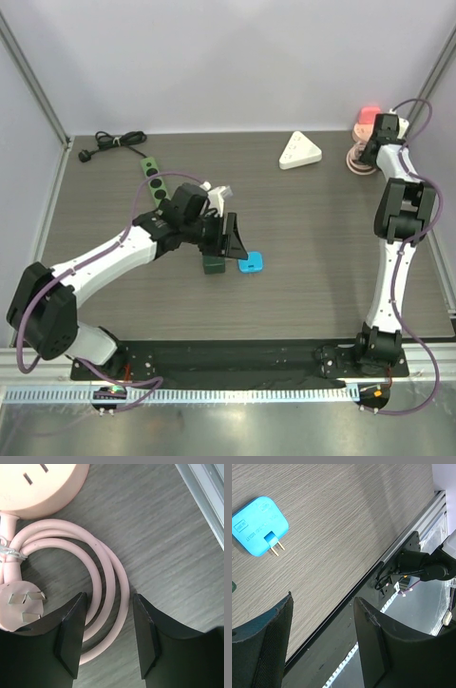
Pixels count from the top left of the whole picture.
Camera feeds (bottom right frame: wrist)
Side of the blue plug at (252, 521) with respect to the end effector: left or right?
Left.
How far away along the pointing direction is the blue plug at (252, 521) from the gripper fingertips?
0.109 m.
